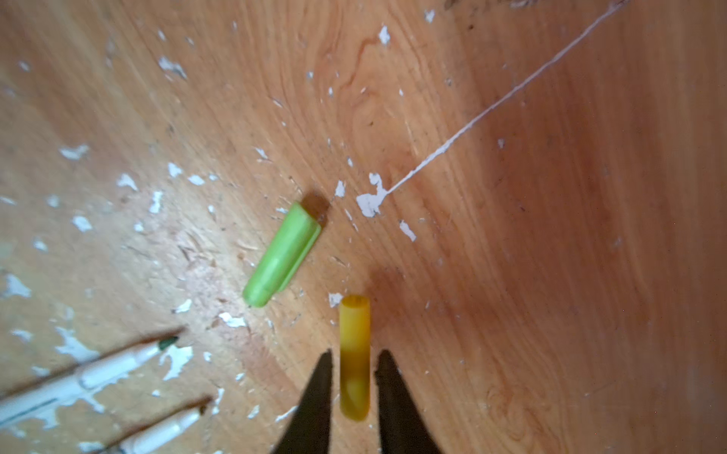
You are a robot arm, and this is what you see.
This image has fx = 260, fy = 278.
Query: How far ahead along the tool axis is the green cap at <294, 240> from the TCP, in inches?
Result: Around 0.9 inches to go.
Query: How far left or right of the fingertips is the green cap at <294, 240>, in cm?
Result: Maybe 2.2 centimeters left.
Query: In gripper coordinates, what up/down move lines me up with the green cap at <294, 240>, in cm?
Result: The gripper should go 3.7 centimeters up.
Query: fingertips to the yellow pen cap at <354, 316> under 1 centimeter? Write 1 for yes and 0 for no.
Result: 0
